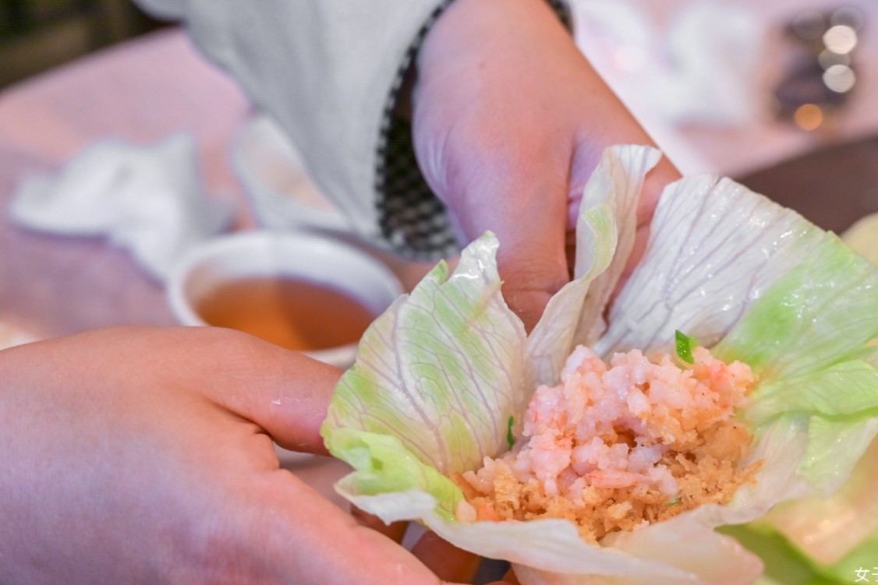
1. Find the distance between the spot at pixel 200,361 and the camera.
32.7 cm
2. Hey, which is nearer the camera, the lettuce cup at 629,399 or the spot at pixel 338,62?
the lettuce cup at 629,399
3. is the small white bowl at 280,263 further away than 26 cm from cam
yes
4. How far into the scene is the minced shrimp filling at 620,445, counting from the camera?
34.3 cm
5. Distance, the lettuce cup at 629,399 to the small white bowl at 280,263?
21.2 cm
